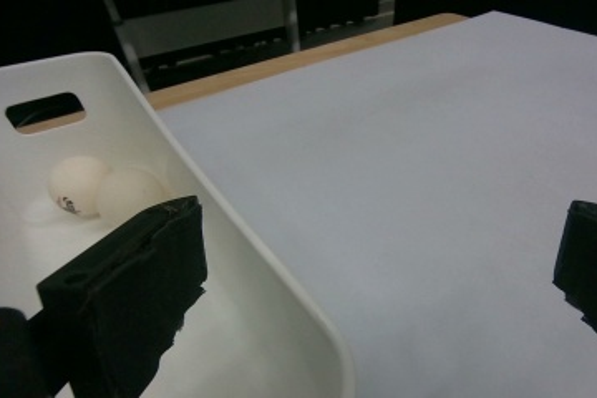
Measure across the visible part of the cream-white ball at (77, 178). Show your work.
Actual span ~ 3.8 cm
Endpoints: (67, 212), (85, 156)
Span in the image = sqrt((85 - 67)**2 + (212 - 156)**2) = 59 px
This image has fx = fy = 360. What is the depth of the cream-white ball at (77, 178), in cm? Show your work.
Depth = focal length * actual span / span in the image = 360 * 3.8 / 59 = 23.2 cm
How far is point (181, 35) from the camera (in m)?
1.575
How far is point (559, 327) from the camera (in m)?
0.189
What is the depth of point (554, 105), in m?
0.374
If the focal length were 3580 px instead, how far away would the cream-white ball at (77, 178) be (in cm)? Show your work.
Depth = focal length * actual span / span in the image = 3580 * 3.8 / 59 = 230.6 cm
